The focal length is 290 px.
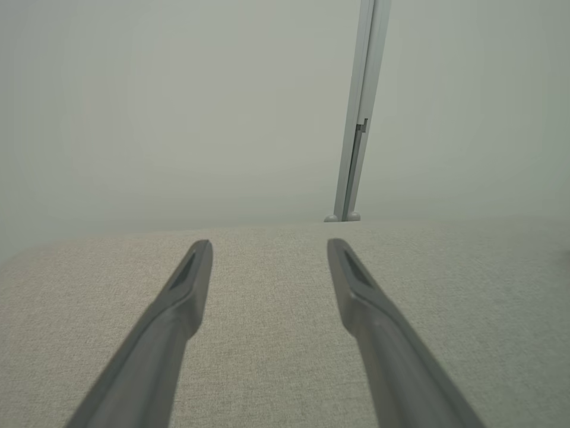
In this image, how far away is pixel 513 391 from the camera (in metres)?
0.24

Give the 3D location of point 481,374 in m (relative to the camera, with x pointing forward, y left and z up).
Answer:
(0.249, -0.175, -0.143)

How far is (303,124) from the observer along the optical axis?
2.389 feet

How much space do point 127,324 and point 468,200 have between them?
0.97m

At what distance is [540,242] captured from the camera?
47.5cm

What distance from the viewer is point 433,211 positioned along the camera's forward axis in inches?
35.55

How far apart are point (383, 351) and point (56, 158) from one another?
82.8 centimetres

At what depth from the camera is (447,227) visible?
1.684 ft

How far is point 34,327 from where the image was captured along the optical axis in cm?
27.8

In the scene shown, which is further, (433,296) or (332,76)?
(332,76)

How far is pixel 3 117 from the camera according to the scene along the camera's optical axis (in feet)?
1.97

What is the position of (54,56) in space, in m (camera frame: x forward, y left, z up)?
(0.575, 0.474, 0.326)

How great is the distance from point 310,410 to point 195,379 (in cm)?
9.8

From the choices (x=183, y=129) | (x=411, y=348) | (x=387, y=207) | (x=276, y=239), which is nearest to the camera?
(x=411, y=348)

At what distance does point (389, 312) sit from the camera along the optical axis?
7.3 cm

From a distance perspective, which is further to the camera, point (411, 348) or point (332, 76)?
point (332, 76)

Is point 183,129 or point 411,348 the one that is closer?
point 411,348

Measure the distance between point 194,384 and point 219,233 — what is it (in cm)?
27.2

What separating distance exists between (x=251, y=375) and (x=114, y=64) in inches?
26.38

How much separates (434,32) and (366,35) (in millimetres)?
169

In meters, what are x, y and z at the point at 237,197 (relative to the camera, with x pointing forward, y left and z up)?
(0.776, 0.127, 0.044)

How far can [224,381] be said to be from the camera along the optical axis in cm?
23.3

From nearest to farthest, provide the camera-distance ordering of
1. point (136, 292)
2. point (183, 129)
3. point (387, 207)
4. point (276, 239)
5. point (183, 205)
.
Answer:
point (136, 292) → point (276, 239) → point (183, 129) → point (183, 205) → point (387, 207)
